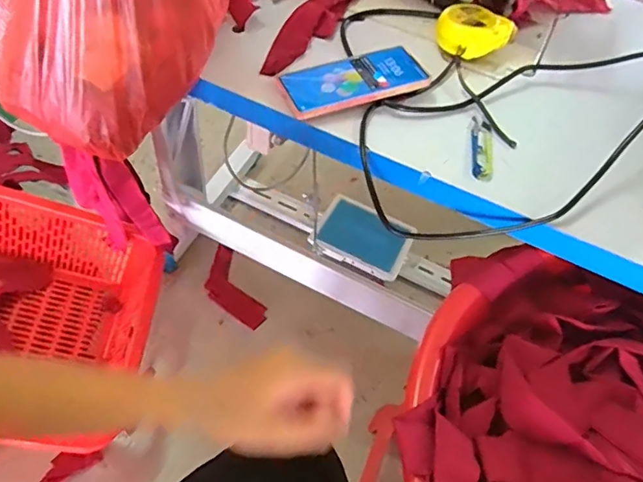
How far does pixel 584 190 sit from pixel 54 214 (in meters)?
0.983

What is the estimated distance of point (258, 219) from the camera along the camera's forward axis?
4.604 feet

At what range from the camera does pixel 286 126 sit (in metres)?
0.580

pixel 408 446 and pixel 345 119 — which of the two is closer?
pixel 408 446

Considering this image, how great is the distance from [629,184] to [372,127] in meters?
0.281

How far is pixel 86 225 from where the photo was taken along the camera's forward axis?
1.085m

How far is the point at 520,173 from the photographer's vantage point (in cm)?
55.5

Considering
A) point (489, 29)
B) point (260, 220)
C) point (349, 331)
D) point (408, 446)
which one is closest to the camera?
point (408, 446)

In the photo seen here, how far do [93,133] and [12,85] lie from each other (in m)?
0.097

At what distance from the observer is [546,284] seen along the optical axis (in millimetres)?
626

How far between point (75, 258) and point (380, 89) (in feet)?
2.851

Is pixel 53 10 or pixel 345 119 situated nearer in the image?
pixel 53 10

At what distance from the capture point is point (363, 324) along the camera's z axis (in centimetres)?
121.0

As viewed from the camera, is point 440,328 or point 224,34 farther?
point 224,34

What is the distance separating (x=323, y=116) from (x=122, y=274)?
81.0 centimetres

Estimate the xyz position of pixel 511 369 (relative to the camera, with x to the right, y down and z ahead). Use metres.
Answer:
(0.204, 0.139, 0.562)

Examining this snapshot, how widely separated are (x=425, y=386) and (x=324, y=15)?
0.476 meters

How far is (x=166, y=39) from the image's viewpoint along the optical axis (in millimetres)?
528

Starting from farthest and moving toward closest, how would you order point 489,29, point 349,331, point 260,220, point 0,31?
point 260,220 > point 349,331 > point 489,29 > point 0,31

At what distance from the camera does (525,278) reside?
607 mm

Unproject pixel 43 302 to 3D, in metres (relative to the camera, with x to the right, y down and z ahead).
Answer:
(-0.623, 0.139, 1.107)

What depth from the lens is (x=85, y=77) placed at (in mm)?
511

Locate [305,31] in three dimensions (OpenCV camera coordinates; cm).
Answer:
(-2.1, -26.7, 64.9)
